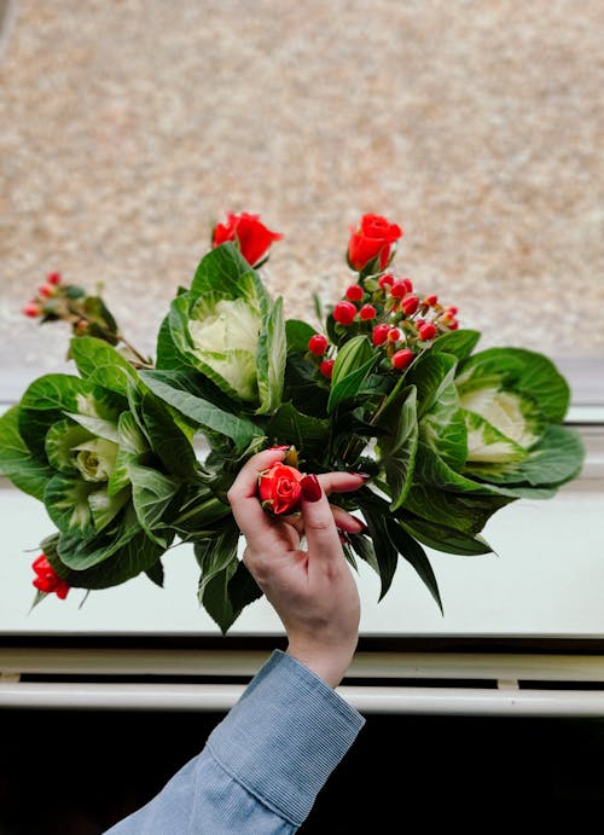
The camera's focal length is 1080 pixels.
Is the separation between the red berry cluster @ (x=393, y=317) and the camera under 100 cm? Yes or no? Yes.
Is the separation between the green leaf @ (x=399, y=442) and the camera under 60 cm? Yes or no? No.
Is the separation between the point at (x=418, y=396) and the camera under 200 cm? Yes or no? Yes.
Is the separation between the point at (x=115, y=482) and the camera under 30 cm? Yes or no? No.
